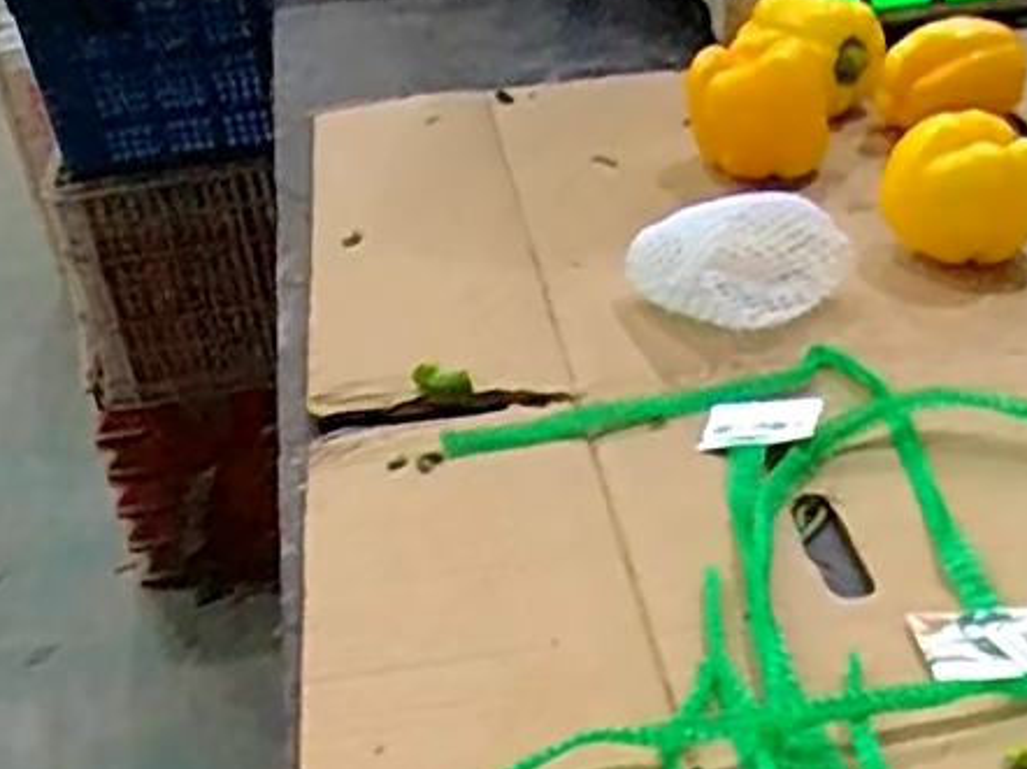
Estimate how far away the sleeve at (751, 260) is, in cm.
76.2
